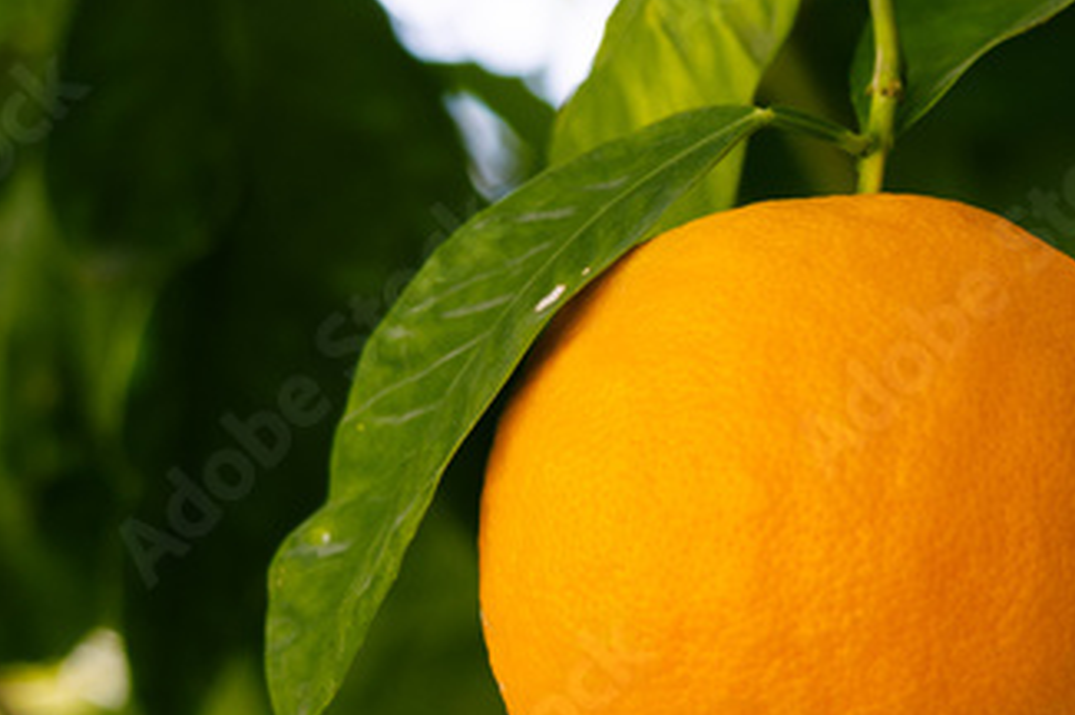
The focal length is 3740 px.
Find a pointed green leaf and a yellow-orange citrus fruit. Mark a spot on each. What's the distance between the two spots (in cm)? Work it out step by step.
Pointed green leaf: pixel (454, 385), depth ≈ 36.0 cm
Yellow-orange citrus fruit: pixel (831, 541), depth ≈ 35.6 cm
Offset across the image ≈ 3.9 cm
Depth offset = 36.0 − 35.6 = 0.4 cm
Distance = √(offset across the image² + depth offset²) = √(3.9² + 0.4²) = 3.9 cm
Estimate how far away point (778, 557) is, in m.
0.356
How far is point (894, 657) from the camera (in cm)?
35.5
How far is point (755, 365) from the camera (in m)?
0.354
